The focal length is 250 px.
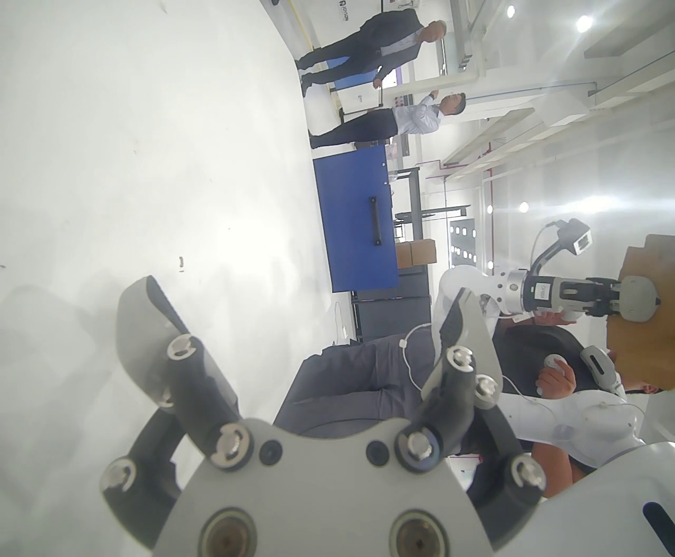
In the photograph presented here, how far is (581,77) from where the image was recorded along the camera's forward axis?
3681 mm

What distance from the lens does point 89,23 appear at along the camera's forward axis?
12.6cm

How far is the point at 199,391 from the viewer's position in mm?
68

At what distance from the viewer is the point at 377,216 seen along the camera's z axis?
69.9cm

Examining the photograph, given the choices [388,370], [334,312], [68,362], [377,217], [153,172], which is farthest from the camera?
[334,312]

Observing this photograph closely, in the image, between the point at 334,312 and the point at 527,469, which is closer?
the point at 527,469

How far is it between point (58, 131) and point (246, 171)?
19.9 cm

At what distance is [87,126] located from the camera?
0.128 metres

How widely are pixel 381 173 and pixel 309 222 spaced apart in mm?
283

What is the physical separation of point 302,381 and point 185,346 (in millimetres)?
1066

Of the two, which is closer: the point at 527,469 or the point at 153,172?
the point at 527,469

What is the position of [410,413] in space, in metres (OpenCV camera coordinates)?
(0.268, 0.440, 0.810)

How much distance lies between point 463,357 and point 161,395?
0.317 feet

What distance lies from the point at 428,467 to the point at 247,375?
234mm

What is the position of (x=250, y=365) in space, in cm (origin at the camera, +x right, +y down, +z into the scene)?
(-8.1, 9.1, 26.4)

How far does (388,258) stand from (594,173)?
5.572 m

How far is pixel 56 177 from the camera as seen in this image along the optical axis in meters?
0.112

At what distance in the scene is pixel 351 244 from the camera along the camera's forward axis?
71.1 cm

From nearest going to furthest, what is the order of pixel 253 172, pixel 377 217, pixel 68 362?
pixel 68 362 → pixel 253 172 → pixel 377 217

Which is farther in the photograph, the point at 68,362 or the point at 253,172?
the point at 253,172

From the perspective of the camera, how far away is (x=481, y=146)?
19.852ft

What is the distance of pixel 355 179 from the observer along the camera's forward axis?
0.686 meters

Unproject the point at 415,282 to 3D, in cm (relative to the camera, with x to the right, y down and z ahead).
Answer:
(143.5, 6.6, 411.5)
